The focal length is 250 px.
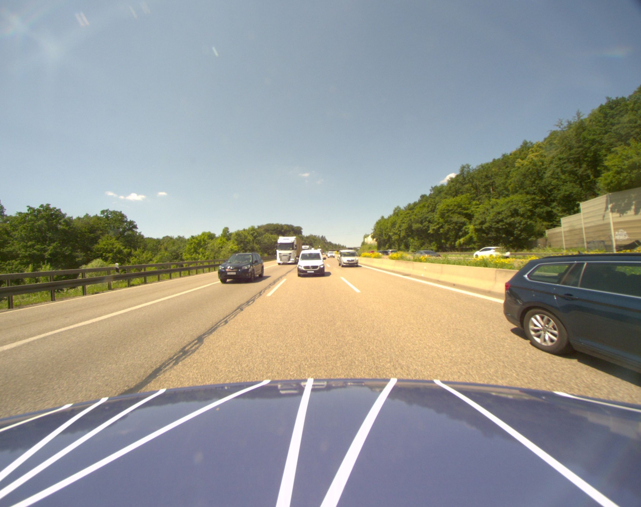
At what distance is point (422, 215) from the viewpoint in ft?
200

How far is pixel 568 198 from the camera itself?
4707cm

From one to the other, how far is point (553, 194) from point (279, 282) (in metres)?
62.4

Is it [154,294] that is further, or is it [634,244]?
[634,244]

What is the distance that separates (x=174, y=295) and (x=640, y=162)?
109 ft

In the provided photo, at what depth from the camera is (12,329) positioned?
581 cm

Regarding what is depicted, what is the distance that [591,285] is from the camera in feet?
11.3

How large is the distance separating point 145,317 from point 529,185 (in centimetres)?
6412

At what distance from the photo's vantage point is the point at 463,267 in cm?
1164

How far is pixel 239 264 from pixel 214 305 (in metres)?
5.93

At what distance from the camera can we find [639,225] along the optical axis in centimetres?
2114

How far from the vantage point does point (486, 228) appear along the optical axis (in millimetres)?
38929

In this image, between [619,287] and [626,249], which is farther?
[626,249]

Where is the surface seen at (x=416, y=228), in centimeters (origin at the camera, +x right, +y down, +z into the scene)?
(2539, -673, 6702)

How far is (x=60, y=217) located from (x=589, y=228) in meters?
83.9

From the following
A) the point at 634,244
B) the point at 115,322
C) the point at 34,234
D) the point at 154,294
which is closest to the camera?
the point at 115,322

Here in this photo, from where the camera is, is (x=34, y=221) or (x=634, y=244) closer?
(x=634, y=244)

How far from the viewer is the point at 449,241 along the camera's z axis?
177ft

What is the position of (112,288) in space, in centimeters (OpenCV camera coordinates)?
(-1113, 188, 1268)

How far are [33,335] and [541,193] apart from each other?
6772cm

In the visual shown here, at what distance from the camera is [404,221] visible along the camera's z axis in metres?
78.5

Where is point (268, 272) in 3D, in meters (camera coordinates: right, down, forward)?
(-4.70, 1.71, 21.74)

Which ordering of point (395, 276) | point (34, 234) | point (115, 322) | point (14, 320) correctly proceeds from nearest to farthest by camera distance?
1. point (115, 322)
2. point (14, 320)
3. point (395, 276)
4. point (34, 234)
